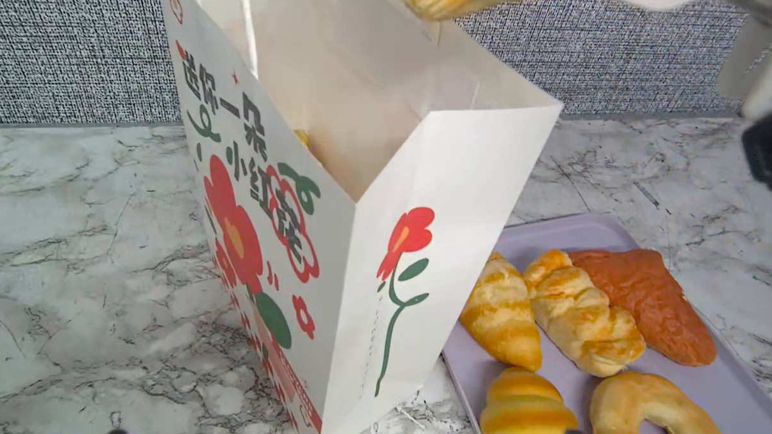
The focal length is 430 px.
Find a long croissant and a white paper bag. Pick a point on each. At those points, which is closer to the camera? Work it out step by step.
Long croissant: pixel (593, 332), depth: about 36.8 cm
White paper bag: pixel (354, 241), depth: about 16.1 cm
Compare the depths: 16.1 < 36.8
Closer to the camera: white paper bag
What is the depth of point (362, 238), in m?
0.163
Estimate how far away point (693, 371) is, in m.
0.394
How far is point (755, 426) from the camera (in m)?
0.365
